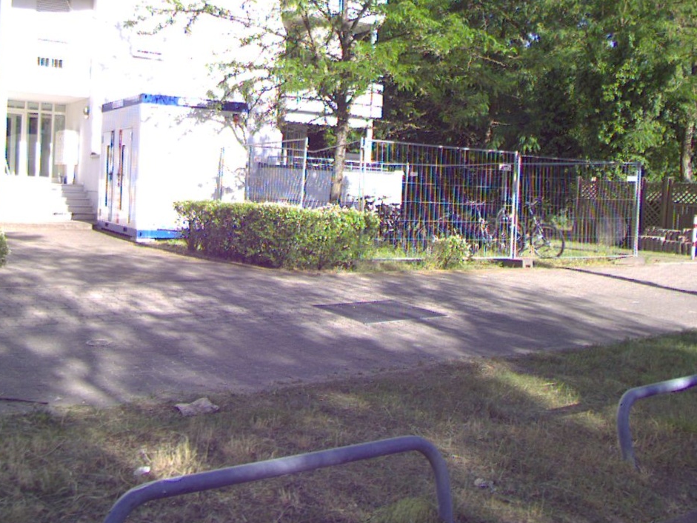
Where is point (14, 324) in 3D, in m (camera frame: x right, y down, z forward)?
(-2.84, 0.54, 5.88)

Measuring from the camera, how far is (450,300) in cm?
912

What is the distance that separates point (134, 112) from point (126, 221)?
221 centimetres

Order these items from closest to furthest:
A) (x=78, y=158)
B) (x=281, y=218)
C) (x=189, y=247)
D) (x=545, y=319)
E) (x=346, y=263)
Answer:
(x=545, y=319)
(x=281, y=218)
(x=346, y=263)
(x=189, y=247)
(x=78, y=158)

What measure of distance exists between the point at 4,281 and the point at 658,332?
22.5 feet

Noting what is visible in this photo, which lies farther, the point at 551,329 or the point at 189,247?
the point at 189,247

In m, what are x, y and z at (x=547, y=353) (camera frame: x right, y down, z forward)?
(1.65, 0.74, 6.76)

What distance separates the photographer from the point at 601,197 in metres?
22.0

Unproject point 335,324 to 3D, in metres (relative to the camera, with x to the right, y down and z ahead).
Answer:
(-0.15, 0.59, 7.29)

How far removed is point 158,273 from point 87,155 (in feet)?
37.3

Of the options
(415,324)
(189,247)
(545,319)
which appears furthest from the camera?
(189,247)

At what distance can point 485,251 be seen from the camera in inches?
544

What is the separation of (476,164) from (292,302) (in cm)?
2260

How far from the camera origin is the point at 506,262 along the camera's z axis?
13.4 meters

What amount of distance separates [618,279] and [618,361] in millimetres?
6051

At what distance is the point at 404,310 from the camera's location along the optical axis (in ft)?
26.9

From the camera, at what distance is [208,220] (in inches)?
458

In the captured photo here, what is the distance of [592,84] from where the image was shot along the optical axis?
23.1 meters

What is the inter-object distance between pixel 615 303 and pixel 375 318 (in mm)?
4065

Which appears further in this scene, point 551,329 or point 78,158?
point 78,158

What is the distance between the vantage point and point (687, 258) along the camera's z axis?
1670cm

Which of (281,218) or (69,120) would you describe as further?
(69,120)

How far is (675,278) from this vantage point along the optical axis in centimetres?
1312
